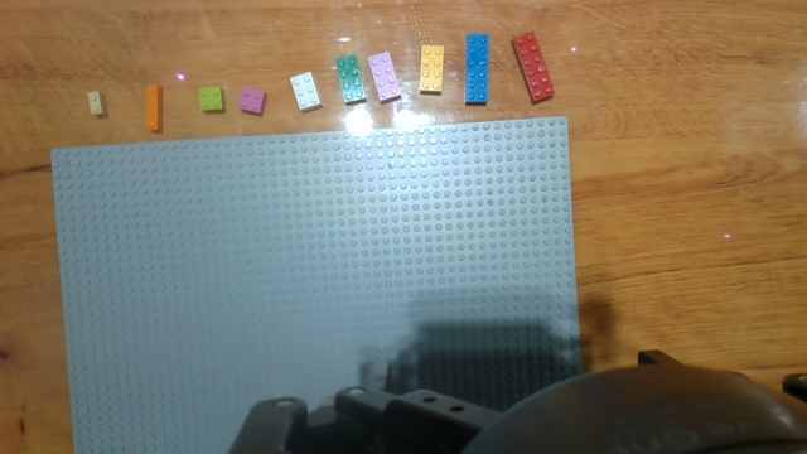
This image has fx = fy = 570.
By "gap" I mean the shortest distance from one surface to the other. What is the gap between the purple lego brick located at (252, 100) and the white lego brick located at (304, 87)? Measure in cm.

about 2.1 cm

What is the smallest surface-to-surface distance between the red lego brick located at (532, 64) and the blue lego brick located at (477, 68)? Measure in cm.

about 1.9 cm

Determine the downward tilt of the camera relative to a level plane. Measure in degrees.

about 89°

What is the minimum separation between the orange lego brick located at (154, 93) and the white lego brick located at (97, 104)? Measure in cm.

about 3.2 cm

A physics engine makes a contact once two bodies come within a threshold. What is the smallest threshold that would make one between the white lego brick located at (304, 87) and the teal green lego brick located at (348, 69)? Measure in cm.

about 1.7 cm

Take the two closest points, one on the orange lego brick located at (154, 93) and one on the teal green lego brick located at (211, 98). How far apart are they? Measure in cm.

about 2.8 cm

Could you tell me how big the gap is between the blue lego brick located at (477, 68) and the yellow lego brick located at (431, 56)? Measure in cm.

about 1.7 cm

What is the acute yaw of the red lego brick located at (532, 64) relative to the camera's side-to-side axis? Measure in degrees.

about 70°

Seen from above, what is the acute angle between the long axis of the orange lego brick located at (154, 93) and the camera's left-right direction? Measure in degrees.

about 90°

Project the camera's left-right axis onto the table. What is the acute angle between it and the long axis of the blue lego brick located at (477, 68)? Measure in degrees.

about 90°

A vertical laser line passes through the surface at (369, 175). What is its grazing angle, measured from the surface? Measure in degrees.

about 89°

